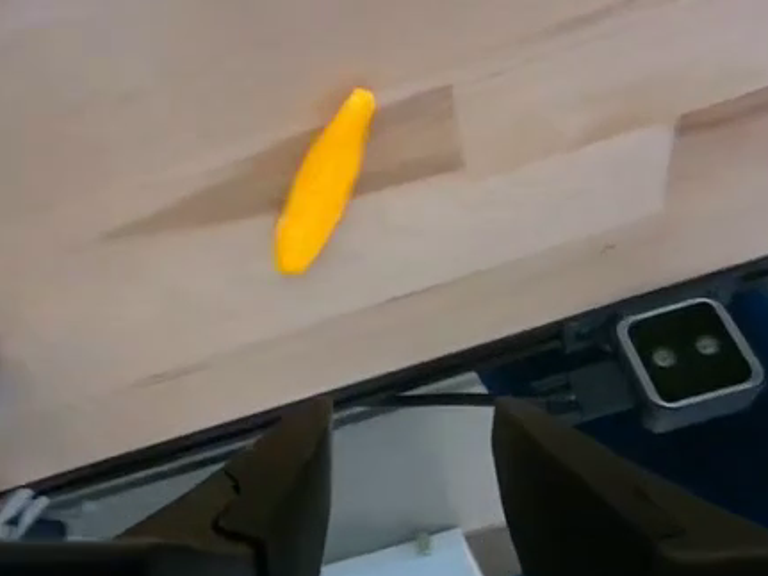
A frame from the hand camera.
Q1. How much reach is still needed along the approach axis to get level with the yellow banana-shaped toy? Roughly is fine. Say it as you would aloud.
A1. Eight centimetres.

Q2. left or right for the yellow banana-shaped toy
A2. Left.

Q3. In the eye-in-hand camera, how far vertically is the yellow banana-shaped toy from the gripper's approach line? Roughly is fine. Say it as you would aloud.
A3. Up: four centimetres.

